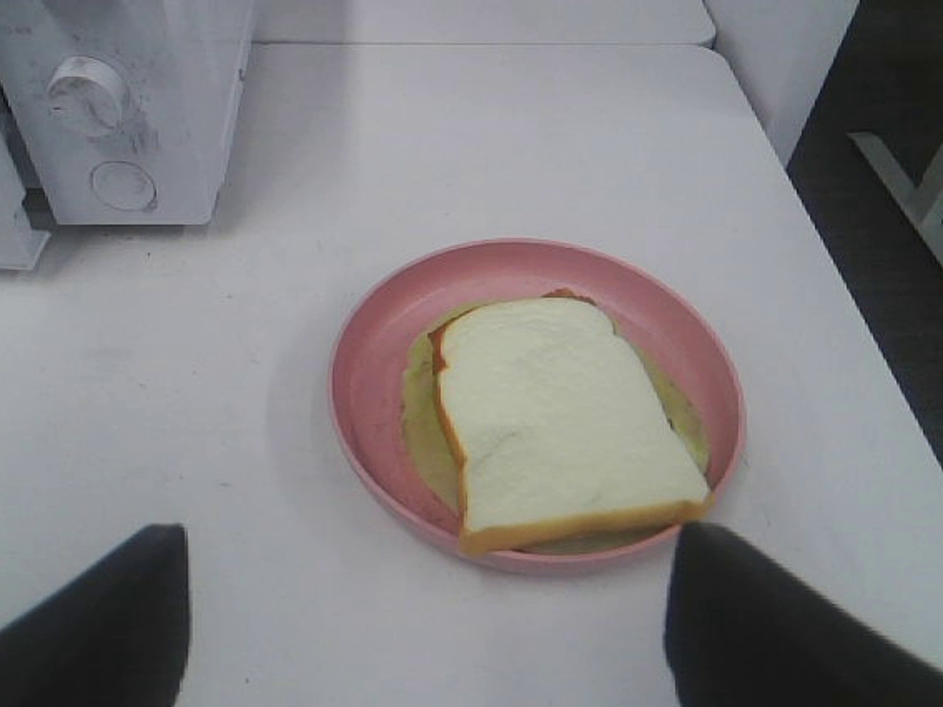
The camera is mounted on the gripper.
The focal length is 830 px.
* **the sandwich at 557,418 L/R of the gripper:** Right.
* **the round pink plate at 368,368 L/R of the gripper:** Left.
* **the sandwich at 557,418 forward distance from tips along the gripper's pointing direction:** 9.6 inches.
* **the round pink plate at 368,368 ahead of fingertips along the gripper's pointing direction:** 12.6 inches.
